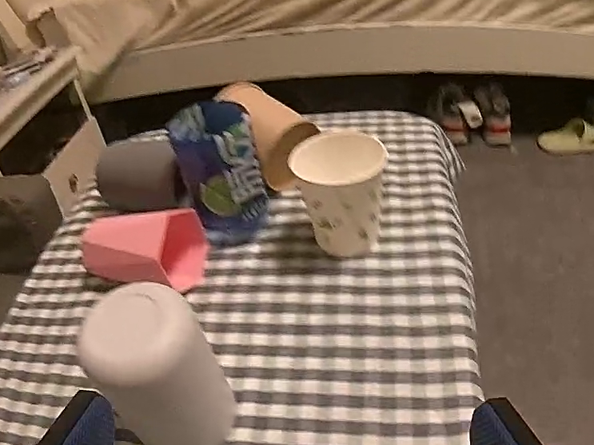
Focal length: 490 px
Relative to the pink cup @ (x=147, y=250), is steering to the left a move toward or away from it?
toward
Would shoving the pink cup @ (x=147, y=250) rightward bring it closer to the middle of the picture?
yes
